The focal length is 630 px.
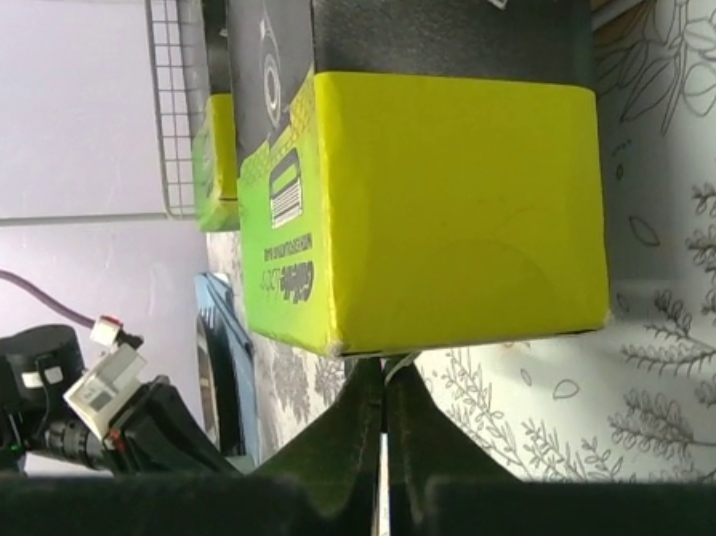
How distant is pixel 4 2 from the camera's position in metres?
0.866

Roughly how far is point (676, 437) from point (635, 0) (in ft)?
0.299

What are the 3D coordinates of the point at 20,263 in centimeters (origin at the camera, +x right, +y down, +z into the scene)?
(-47.1, -0.6, 89.9)

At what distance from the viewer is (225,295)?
755mm

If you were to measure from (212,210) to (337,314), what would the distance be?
200 millimetres

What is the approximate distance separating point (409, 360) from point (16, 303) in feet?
2.981

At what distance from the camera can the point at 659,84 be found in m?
0.126

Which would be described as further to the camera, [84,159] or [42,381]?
[84,159]

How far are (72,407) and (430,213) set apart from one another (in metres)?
0.468

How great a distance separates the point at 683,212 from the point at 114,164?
91.7 cm

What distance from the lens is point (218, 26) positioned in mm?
263

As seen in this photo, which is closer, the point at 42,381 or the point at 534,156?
the point at 534,156

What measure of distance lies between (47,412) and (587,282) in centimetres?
54.7

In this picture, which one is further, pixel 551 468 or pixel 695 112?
pixel 551 468

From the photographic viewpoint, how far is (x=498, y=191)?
0.108 metres

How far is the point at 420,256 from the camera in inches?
4.12

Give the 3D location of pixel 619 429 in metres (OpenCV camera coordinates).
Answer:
(0.062, 0.038, 0.144)

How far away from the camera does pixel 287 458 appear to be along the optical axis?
85 millimetres

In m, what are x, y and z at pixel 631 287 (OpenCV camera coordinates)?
(0.061, 0.004, 0.137)

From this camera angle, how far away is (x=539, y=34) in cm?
11.2

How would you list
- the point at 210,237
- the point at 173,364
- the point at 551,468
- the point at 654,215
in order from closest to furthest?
the point at 654,215
the point at 551,468
the point at 210,237
the point at 173,364

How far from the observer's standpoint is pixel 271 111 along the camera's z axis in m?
0.140

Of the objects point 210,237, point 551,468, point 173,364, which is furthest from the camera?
point 173,364
